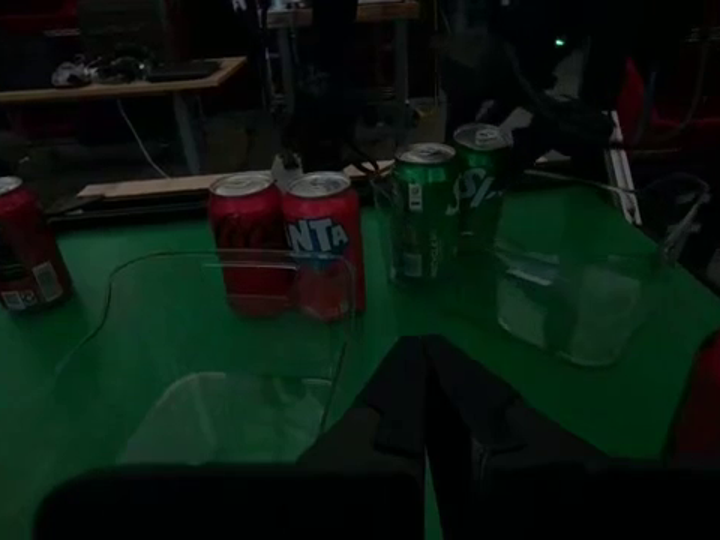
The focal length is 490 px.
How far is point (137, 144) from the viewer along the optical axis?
283.5 centimetres

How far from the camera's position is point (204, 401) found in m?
0.373

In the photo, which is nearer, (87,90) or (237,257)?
(237,257)

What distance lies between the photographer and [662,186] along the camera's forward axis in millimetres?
626

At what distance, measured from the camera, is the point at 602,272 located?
1.601ft

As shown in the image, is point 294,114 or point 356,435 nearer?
point 356,435

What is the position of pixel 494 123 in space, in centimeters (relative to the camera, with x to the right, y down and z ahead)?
(13.3, -14.5, 47.9)

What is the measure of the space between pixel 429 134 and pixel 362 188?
295.5 cm

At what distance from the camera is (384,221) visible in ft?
2.035

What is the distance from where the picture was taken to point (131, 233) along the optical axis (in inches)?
25.44

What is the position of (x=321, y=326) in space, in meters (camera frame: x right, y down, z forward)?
(-0.035, 0.051, 0.445)

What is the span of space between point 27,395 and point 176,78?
2.156 meters

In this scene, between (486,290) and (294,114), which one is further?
(294,114)

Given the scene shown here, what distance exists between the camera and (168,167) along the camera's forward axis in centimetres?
280.8

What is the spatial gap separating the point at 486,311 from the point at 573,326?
0.076 meters

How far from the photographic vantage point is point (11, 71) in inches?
89.53

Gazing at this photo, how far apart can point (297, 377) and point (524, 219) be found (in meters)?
0.366
